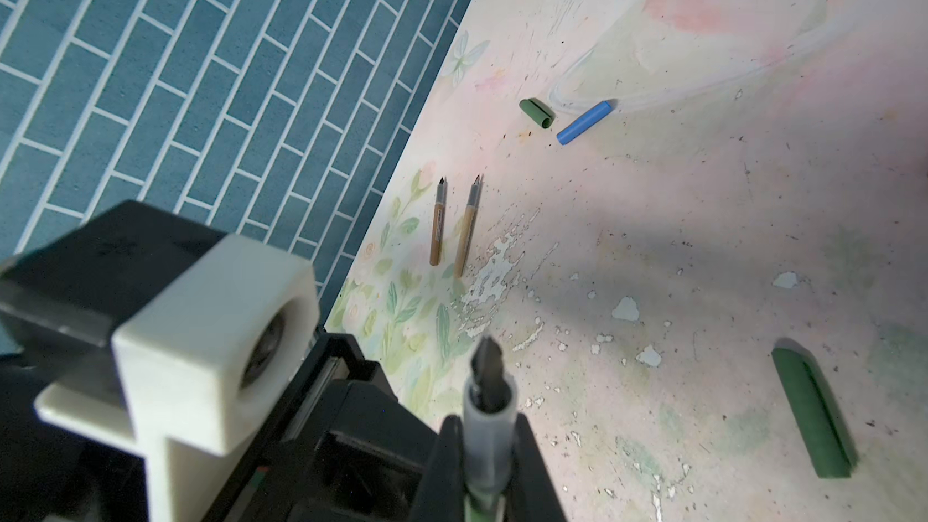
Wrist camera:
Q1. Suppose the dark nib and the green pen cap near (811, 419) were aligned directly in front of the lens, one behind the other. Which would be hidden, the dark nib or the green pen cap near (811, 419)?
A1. the green pen cap

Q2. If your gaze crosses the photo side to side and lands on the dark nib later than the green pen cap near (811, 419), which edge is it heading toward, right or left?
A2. left

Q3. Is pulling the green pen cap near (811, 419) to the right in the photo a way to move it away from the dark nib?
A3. yes

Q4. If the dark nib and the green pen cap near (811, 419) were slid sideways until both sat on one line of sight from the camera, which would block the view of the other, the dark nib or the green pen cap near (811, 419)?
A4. the dark nib

